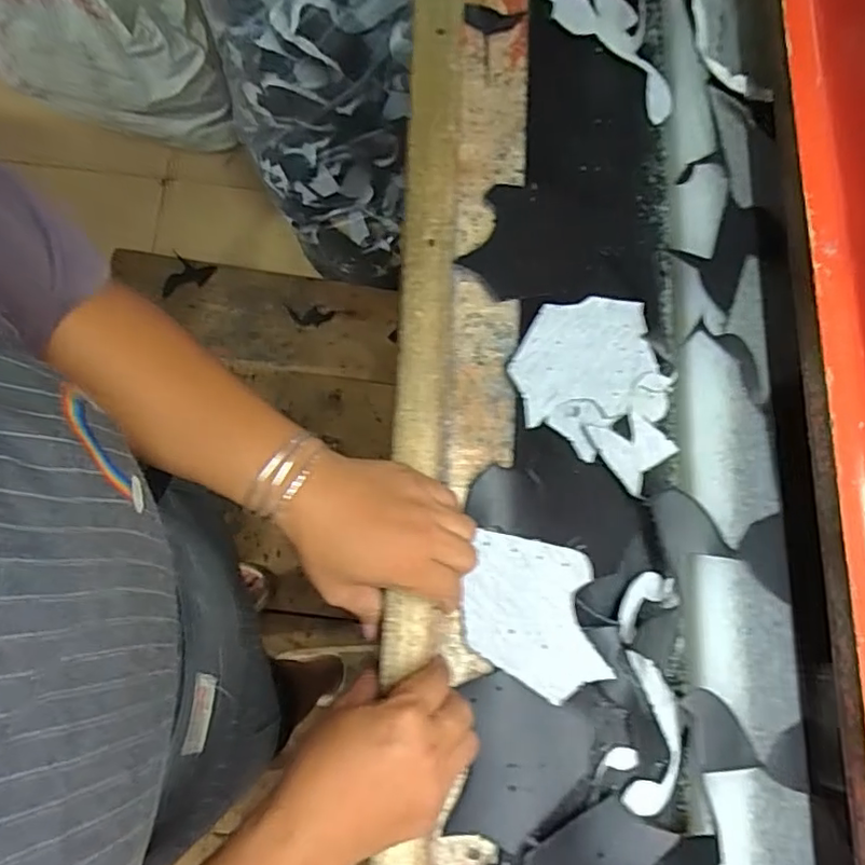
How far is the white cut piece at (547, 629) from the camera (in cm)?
46.0
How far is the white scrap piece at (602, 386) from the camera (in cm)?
52.5
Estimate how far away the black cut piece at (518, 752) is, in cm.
43.1
